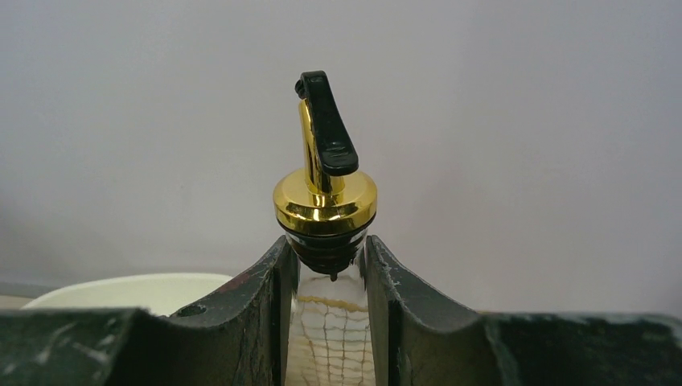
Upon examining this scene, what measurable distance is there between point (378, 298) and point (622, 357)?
0.080m

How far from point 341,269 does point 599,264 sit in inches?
15.35

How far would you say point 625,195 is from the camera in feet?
1.101

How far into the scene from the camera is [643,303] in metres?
0.407

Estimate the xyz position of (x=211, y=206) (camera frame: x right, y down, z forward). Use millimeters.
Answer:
(-154, 13, 410)

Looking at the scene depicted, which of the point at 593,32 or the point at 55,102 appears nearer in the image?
the point at 593,32

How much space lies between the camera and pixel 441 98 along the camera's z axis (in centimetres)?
30.7

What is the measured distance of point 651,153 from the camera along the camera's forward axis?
31.0 cm

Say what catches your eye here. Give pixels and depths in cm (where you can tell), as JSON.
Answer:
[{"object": "clear glass bottle", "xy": [328, 338]}, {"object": "gold pourer", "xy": [324, 201], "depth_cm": 11.6}]

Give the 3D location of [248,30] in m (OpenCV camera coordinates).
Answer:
(-0.080, -0.141, 0.296)

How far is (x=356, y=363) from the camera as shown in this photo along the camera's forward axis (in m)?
0.150

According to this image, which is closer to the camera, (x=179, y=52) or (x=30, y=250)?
(x=179, y=52)

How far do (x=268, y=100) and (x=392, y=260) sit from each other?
0.839ft

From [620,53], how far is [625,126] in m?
0.066

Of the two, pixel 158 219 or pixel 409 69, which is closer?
pixel 409 69

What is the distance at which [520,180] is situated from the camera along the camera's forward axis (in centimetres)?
34.1

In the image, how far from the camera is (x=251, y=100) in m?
0.331

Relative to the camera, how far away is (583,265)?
38.9 centimetres
